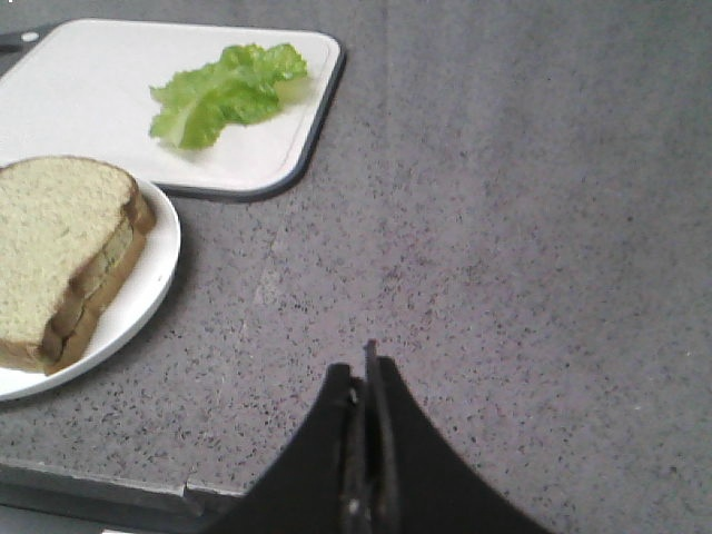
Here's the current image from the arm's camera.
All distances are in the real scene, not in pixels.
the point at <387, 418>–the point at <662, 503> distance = 23.4 cm
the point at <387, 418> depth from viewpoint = 8.8 cm
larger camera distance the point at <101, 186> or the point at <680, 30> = the point at <680, 30>
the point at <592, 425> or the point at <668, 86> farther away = the point at <668, 86>
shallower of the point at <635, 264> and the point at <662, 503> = the point at <662, 503>
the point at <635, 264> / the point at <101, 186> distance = 34.2 cm
